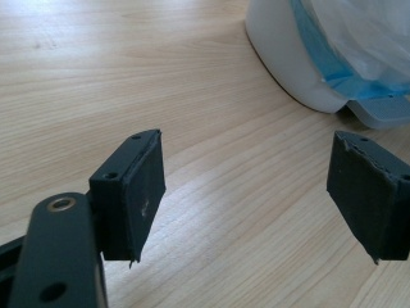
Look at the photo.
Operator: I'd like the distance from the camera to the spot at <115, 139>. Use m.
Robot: Approximately 0.193 metres.
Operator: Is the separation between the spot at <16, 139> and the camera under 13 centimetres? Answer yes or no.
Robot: No.
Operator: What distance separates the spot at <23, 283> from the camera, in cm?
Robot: Approximately 5.3 centimetres.
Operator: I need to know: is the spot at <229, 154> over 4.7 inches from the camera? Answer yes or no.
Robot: Yes.
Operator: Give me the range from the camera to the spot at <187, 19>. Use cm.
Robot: Approximately 30.1 centimetres.
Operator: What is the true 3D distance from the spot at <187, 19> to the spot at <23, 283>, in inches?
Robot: Approximately 11.8 inches.
